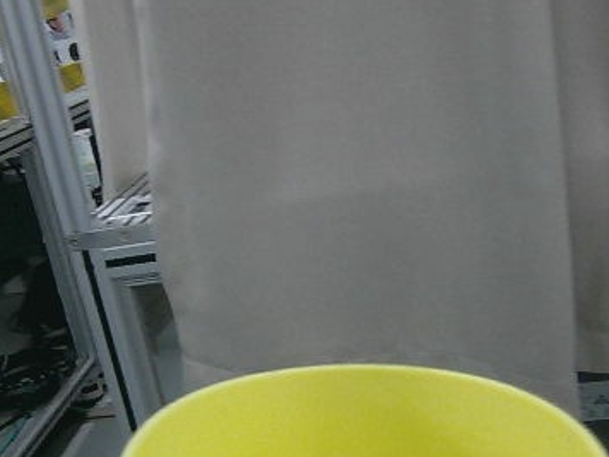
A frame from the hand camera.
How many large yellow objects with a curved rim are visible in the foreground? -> Only one
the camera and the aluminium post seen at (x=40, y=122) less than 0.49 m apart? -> Nope
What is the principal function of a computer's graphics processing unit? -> A graphics processing unit performs many calculations in parallel, chiefly to render images for display.
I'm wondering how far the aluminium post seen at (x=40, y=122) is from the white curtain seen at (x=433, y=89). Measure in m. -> 0.412 m
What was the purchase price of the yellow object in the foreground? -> The purchase price of the yellow object cannot be determined from the photo.
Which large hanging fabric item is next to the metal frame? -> Curtain
